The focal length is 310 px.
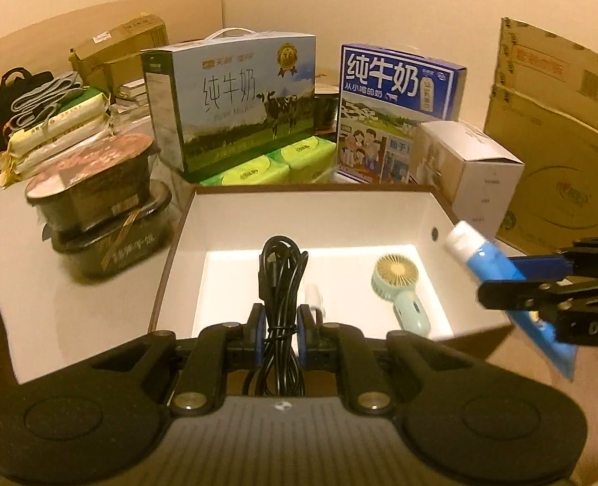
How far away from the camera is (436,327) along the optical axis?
369mm

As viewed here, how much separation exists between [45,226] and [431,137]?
720 millimetres

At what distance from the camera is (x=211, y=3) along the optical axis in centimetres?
127.9

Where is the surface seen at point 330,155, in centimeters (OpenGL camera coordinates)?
(6.0, 16.1, -56.3)

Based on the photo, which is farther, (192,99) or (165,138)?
(165,138)

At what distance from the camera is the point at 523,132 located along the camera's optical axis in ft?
1.282

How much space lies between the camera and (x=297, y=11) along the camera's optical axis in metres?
1.134

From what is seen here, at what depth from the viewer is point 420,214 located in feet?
1.455

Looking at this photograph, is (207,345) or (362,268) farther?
(362,268)

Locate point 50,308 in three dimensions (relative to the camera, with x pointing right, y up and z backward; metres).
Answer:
(-0.370, -0.102, -0.352)

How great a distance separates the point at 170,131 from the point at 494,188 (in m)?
0.475

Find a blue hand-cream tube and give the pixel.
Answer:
[482, 258]

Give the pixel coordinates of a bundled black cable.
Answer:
(281, 271)

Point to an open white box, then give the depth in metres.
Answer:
(312, 214), 0.431 metres

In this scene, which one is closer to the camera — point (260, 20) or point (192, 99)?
point (192, 99)

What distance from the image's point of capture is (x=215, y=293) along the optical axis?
0.406 metres

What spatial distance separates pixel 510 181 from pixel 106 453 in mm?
506

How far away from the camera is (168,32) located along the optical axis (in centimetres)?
120.3

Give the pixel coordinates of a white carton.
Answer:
(467,170)

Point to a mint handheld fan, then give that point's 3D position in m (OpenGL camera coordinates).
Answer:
(401, 298), at (0.130, -0.070, -0.378)

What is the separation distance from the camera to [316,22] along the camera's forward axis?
3.652 feet

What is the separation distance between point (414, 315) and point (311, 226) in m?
0.190
